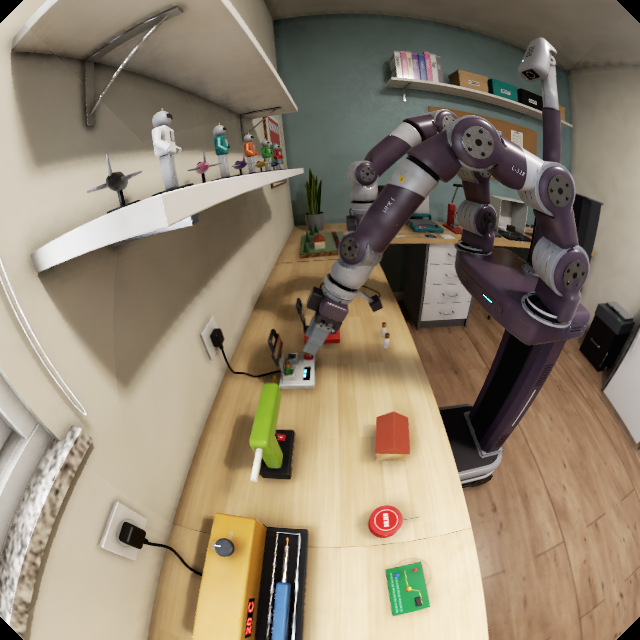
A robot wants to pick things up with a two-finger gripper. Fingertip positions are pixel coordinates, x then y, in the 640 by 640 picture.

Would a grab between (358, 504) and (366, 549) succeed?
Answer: No

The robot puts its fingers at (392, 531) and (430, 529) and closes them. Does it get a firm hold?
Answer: No

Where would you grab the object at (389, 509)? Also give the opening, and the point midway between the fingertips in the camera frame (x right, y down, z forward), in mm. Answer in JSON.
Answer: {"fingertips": [[365, 514], [403, 531]], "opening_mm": 76, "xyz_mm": [111, 348, 347]}

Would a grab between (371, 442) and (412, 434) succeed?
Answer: Yes

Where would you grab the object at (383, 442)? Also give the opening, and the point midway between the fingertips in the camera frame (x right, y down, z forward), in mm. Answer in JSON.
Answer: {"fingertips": [[370, 436], [413, 437]], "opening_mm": 87, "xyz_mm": [144, 233, 475]}

